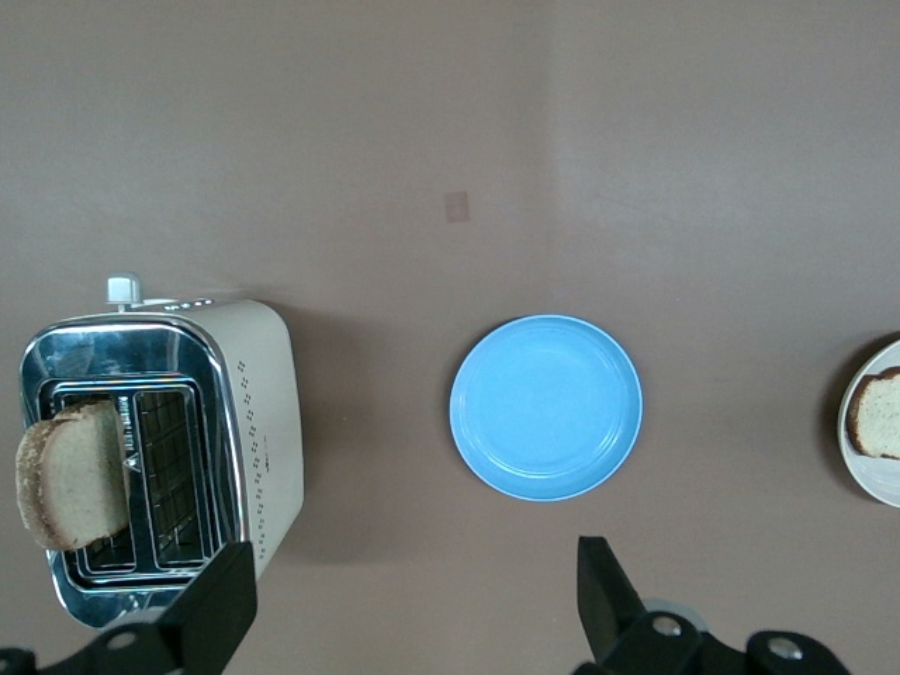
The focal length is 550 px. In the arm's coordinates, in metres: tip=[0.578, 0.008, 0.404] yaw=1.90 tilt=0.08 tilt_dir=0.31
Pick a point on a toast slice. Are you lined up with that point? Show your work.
Toast slice: pixel (69, 477)
Spot straight below the gripper: (444, 337)
Gap right in the picture: about -0.258 m
Gap up in the picture: about -0.059 m
Picture right, in the arm's axes = (cos(yaw), sin(yaw)) = (cos(1.90), sin(1.90)) = (-0.323, 0.946)
Picture up, in the arm's axes = (-sin(yaw), cos(yaw)) = (-0.946, -0.323)
Move = gap right * picture right + gap up * picture up = -0.258 * (-0.323, 0.946) + (-0.059) * (-0.946, -0.323) = (0.139, -0.225) m
New position = tip + move = (0.578, 0.008) + (0.139, -0.225) = (0.717, -0.217) m
Length of the move = sqrt(0.139^2 + (-0.225)^2) = 0.264 m
Lined up (within 0.02 m)? 0.264 >= 0.02, so no
